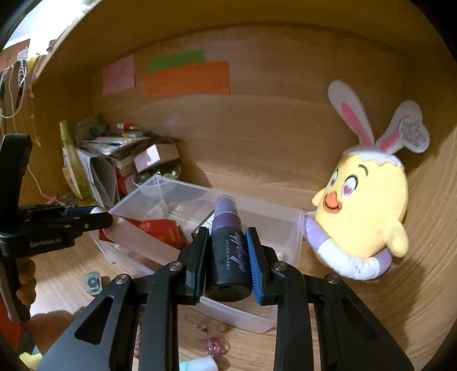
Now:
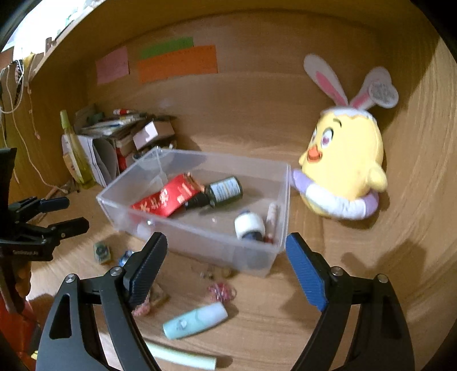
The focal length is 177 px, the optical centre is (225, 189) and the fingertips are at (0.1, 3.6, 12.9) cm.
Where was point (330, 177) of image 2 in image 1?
[346, 233]
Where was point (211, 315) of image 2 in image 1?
[201, 368]
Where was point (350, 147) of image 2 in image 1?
[374, 201]
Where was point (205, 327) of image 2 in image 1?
out of view
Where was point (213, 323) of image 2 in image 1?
out of view
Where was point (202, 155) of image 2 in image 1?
[207, 189]
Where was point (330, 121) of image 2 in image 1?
[354, 166]
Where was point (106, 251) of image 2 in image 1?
[97, 284]
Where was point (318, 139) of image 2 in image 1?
[339, 186]
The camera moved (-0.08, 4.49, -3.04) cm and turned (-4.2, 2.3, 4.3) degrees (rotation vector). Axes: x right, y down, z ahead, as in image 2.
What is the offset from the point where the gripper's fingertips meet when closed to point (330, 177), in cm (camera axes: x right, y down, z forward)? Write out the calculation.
Match in image 1: (346, 233)
Lens distortion: too large to triangulate
Estimated depth ≈ 20.5 cm
Right of the camera ≈ 13.9 cm
Down from the camera ≈ -1.6 cm
From the fingertips = (right, down, depth) − fingertips = (13.9, -1.6, 20.5) − (0.1, 3.6, 12.9) = (13.8, -5.2, 7.6) cm
Is that point where the fingertips would close? no
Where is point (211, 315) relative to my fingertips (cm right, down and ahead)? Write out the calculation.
Match in image 1: (201, 368)
Lens distortion: too large to triangulate
Estimated depth ≈ 15.1 cm
Right of the camera ≈ -1.5 cm
Down from the camera ≈ 13.3 cm
From the fingertips = (right, down, depth) − fingertips = (-1.5, 13.3, 15.1) − (0.1, 3.6, 12.9) = (-1.6, 9.7, 2.2) cm
Is that point where the fingertips would close? no
